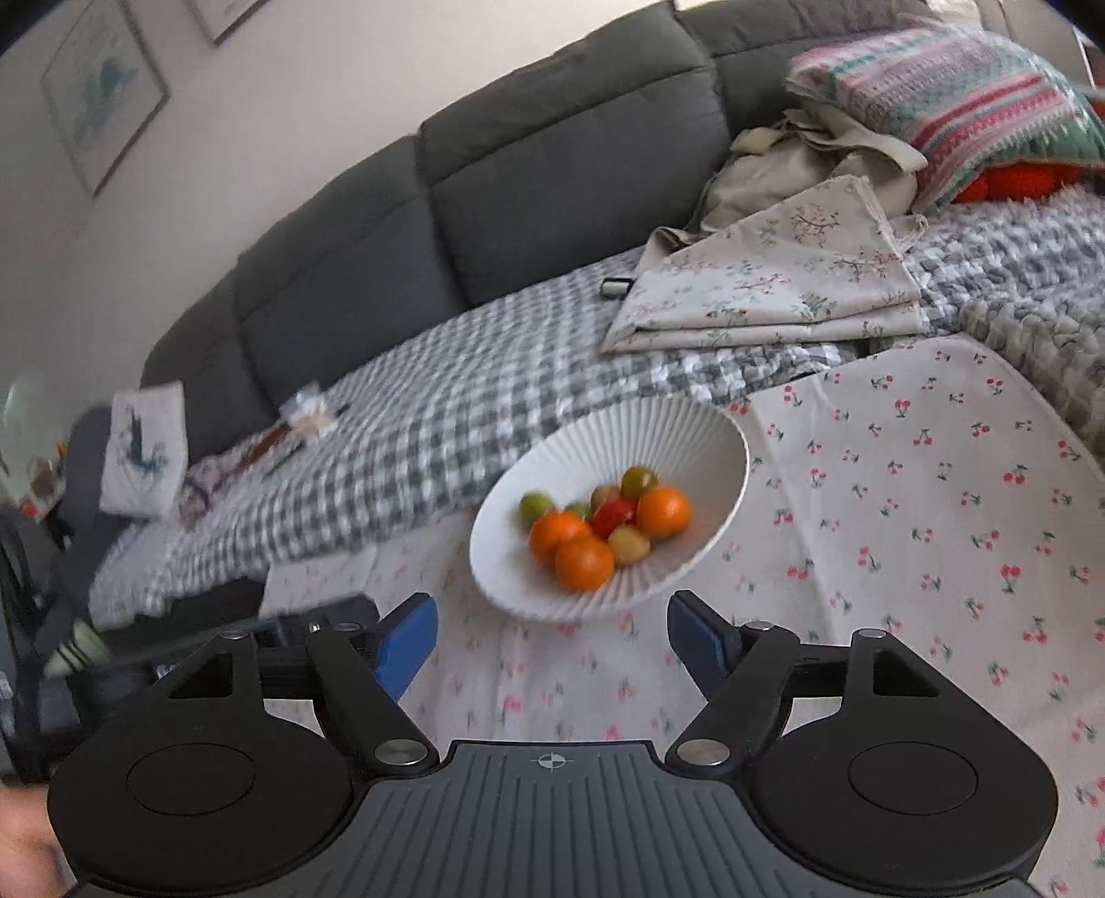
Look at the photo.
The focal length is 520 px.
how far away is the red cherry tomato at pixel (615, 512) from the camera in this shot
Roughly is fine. That's 35 cm.
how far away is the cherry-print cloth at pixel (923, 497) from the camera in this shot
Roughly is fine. That's 26 cm.
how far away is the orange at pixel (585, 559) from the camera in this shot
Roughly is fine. That's 31 cm.
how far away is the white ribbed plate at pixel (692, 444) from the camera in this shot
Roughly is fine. That's 38 cm.
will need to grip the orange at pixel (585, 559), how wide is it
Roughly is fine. Best guess: 4 cm.
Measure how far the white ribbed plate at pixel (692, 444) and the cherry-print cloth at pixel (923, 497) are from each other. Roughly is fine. 18 cm or so.
